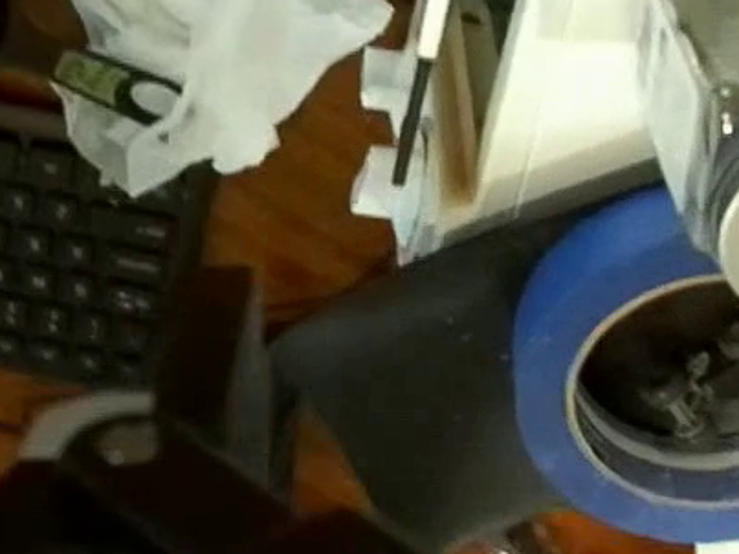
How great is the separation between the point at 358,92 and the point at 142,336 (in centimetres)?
15.6

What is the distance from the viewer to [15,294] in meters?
0.618

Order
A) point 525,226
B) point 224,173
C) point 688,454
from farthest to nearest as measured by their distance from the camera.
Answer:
point 224,173 > point 688,454 > point 525,226

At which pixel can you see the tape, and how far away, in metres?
(567, 340), 0.349 metres

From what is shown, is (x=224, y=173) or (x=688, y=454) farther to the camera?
(x=224, y=173)

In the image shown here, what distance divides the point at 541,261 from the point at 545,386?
0.033m

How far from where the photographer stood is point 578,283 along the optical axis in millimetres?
340

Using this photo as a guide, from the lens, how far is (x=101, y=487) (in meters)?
0.112

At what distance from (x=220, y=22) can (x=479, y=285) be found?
0.202 metres

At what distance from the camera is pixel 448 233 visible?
38.1 cm

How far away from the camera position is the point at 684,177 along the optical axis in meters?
0.285

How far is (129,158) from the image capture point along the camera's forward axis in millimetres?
554

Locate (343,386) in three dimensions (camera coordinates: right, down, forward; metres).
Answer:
(-0.007, 0.030, 0.381)

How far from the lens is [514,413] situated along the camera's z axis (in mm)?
391

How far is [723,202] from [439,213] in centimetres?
13.7

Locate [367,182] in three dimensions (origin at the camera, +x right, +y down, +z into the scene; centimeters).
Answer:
(-0.1, -3.1, 43.3)

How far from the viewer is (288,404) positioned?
0.636 m
